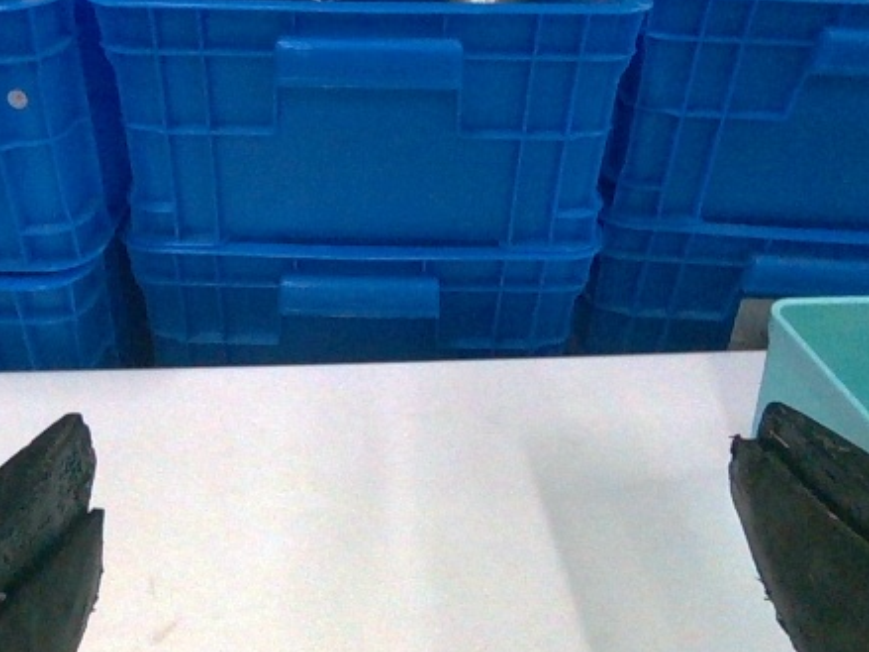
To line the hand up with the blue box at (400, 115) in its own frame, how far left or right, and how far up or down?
Right by 2.1 cm / down by 10.5 cm.
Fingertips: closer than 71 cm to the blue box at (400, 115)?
Yes.
